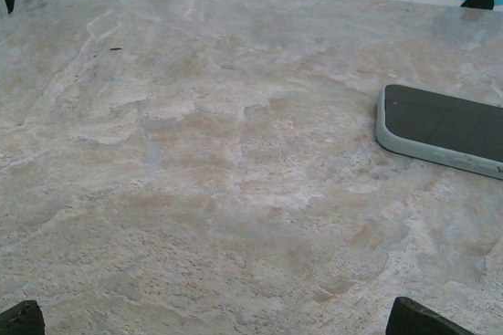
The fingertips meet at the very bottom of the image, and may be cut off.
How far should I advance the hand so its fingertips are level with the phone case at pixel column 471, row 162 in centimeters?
~13.0 cm

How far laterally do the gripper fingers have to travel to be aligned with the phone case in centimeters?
15.6 cm right

